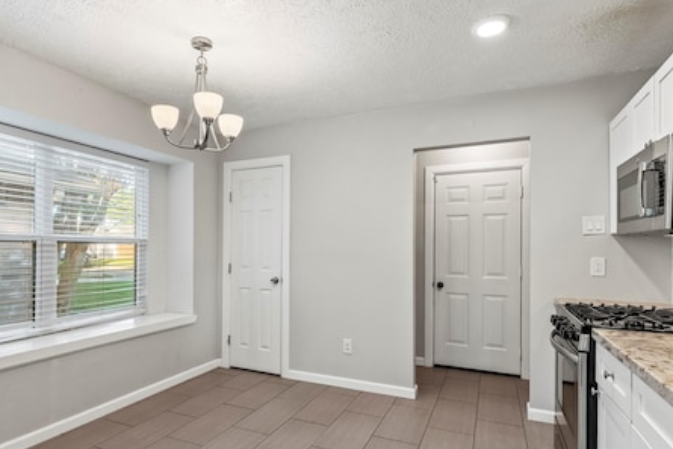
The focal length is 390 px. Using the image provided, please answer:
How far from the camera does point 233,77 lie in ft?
9.10

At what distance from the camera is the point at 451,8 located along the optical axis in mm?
2093

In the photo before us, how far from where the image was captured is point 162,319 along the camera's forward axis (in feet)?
11.0

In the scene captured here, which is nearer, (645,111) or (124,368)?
(645,111)

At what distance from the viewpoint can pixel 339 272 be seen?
11.7 ft

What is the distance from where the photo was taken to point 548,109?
10.1 feet

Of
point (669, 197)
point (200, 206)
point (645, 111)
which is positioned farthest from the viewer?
point (200, 206)

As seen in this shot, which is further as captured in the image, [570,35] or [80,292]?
[80,292]

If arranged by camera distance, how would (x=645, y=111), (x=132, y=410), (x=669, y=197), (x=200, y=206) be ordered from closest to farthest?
(x=669, y=197) < (x=645, y=111) < (x=132, y=410) < (x=200, y=206)

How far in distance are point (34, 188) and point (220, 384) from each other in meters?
2.18

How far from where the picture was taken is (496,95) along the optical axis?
3202mm

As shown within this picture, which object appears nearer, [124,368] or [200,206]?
[124,368]

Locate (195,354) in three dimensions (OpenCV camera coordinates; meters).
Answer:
(-1.39, 1.28, 3.64)

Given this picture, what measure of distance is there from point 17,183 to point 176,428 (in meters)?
2.02

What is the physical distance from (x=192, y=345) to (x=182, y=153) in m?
1.82

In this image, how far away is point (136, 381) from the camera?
2.99 m

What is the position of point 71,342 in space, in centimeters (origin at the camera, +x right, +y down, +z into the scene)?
(-182, 81, 249)

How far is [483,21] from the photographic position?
7.30ft

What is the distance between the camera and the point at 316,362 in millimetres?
3588

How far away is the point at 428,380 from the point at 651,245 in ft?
6.70

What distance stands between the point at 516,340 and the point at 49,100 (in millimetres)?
4368

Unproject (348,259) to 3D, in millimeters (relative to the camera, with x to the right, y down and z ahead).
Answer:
(86, 326, 3545)

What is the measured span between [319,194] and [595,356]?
2.43 meters
